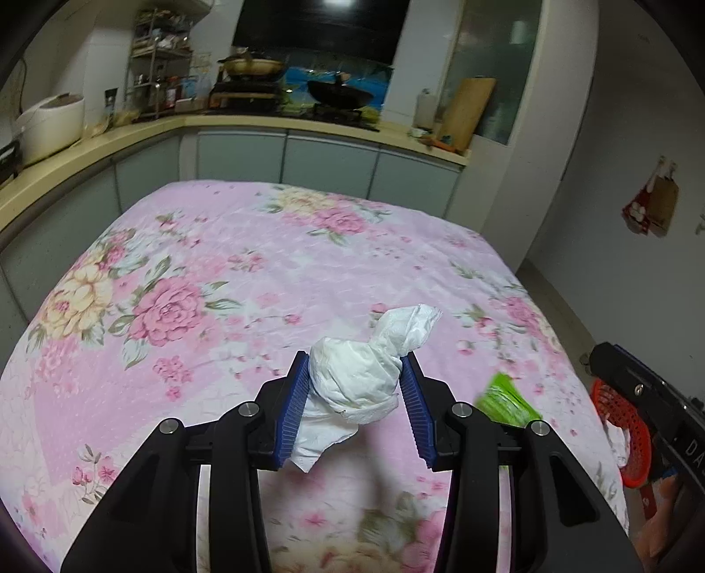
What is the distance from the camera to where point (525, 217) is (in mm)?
896

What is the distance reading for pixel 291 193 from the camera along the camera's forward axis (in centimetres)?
42.7

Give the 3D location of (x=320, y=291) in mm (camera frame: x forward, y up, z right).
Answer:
(269, 1, -32)

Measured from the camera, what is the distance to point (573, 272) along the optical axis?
5.335 feet

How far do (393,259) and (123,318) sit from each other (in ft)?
1.02

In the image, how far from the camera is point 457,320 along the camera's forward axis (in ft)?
0.91

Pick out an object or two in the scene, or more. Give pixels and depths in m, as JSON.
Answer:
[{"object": "crumpled white tissue", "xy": [365, 370], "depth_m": 0.104}, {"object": "pink floral cloth", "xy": [220, 273], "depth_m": 0.254}]

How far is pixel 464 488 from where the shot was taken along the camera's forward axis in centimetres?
4.6

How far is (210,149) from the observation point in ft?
2.75

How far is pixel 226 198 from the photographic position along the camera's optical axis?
14.47 inches

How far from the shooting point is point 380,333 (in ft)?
0.39

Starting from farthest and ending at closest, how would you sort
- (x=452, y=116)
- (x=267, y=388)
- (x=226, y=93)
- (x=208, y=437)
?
1. (x=452, y=116)
2. (x=226, y=93)
3. (x=267, y=388)
4. (x=208, y=437)

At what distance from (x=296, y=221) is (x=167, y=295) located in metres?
0.21

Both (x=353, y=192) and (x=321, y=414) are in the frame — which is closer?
(x=321, y=414)

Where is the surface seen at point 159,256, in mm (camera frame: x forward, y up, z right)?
(245, 41, -213)

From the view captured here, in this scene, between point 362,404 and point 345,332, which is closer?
point 362,404

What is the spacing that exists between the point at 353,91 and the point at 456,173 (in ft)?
1.85

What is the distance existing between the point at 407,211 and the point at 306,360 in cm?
43.5
